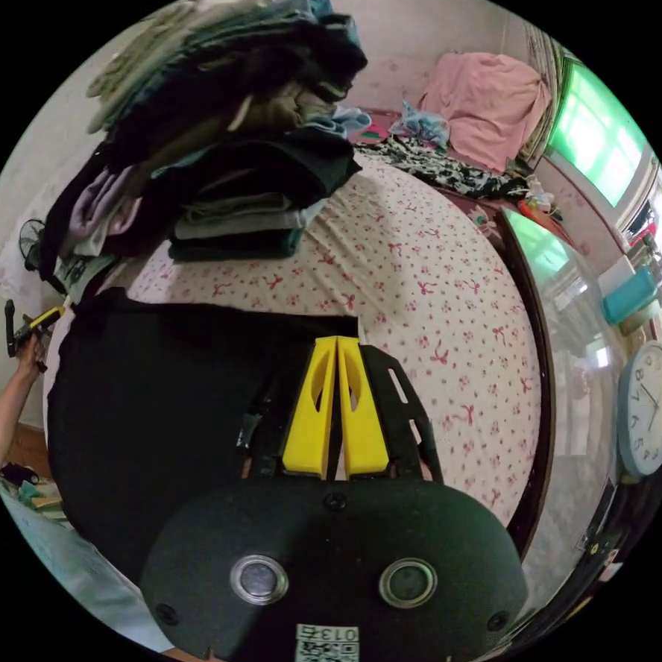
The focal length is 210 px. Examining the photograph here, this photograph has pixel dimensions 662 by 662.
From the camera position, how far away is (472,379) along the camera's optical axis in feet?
0.71

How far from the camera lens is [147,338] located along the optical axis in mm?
252

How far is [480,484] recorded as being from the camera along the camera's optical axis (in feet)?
0.53

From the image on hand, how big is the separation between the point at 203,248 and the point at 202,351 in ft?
0.57

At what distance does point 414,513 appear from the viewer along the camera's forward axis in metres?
0.04

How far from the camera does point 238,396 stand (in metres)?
0.22

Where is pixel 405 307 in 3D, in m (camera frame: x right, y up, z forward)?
(0.095, 0.031, 0.258)

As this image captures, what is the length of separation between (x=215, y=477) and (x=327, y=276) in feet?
0.94

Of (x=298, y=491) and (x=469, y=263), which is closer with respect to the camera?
(x=298, y=491)

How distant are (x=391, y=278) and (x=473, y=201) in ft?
1.78

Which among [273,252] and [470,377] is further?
[273,252]

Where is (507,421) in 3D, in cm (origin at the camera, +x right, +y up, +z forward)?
(22.4, -11.2, 19.0)

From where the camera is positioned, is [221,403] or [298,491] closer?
[298,491]

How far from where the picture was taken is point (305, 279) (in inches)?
11.05

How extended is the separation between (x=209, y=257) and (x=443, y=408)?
400mm

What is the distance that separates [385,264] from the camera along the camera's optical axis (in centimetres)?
28.8

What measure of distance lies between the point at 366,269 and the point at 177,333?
287 mm

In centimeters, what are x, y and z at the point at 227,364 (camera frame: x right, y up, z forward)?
(-12.5, -3.9, 23.2)

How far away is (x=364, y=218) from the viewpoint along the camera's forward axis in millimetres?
333

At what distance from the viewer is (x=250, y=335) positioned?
24.4 cm

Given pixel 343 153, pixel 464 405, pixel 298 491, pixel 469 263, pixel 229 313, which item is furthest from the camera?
pixel 469 263

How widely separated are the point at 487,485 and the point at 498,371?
0.478ft

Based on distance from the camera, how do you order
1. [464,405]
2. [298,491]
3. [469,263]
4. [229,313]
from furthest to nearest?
[469,263], [229,313], [464,405], [298,491]
